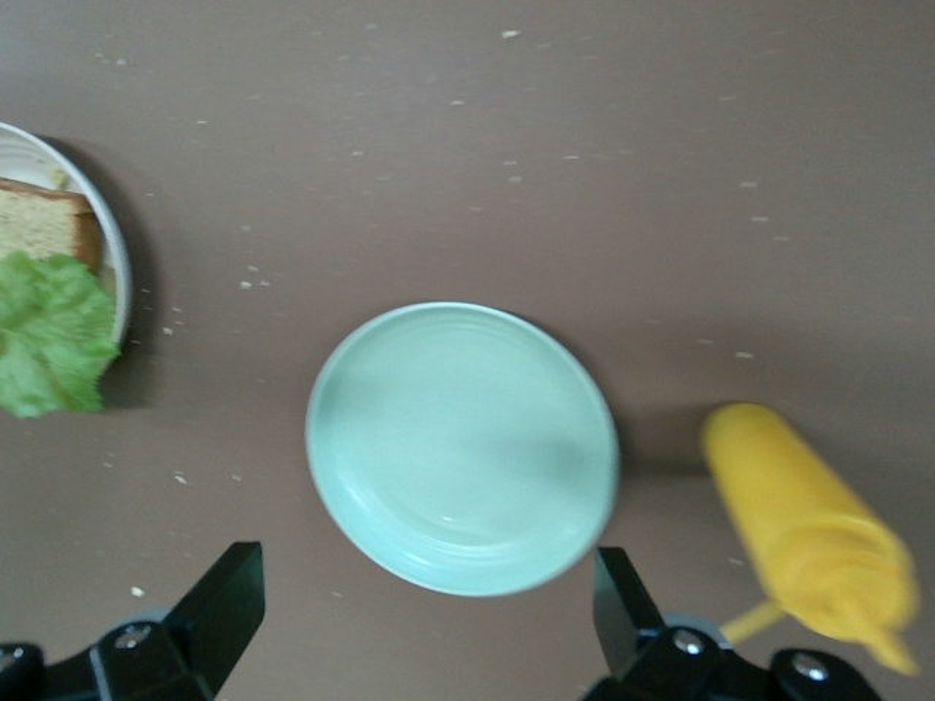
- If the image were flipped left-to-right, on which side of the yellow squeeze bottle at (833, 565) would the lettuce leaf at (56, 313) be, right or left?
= right
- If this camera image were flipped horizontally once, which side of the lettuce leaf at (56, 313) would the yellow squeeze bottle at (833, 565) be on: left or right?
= left
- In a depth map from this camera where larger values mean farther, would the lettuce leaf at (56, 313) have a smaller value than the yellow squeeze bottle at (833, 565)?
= no
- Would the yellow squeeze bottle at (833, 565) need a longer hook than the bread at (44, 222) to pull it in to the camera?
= no
